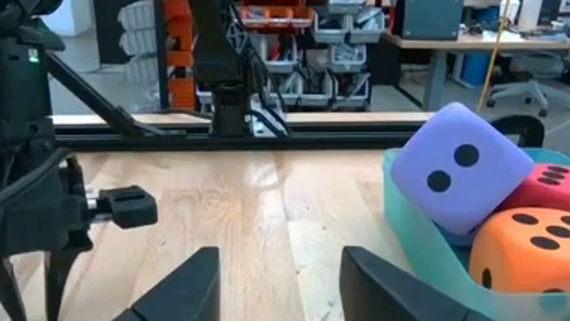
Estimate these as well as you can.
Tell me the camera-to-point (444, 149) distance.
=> 0.38m
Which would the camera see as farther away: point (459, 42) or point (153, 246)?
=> Point (459, 42)
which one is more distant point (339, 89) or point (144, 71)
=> Point (144, 71)
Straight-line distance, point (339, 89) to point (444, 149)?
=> 2.01m
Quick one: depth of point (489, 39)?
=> 2.23m
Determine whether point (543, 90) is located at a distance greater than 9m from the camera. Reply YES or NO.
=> NO
